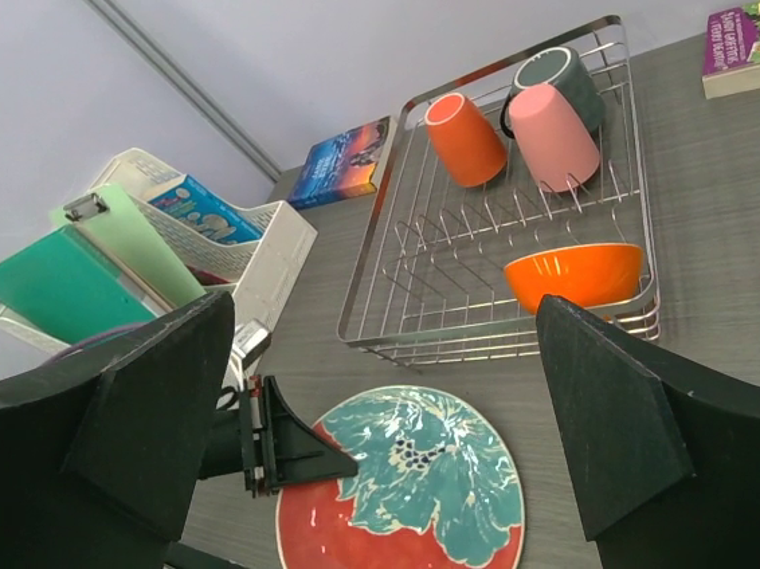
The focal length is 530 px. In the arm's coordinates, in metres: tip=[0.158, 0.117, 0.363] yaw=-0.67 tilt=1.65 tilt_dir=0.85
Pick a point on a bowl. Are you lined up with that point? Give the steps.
Bowl: at (595, 274)
Going straight down, the gripper lands: below the picture
Offset right in the picture ≈ 0.028 m
Offset up in the picture ≈ 0.183 m
Picture right, in the arm's axes = (cos(yaw), sin(yaw)) = (cos(-0.67), sin(-0.67)) = (0.784, -0.621)
Picture up, in the arm's axes = (-sin(yaw), cos(yaw)) = (0.621, 0.784)
Move = offset right × picture right + offset up × picture up = 0.028 × (0.784, -0.621) + 0.183 × (0.621, 0.784) = (0.136, 0.126) m
New position = tip + move = (0.158, 0.117) + (0.136, 0.126) = (0.294, 0.243) m
Distance to move = √(0.136² + 0.126²) = 0.185 m
Lined up (within 0.02 m)? 0.185 ≥ 0.02, so no
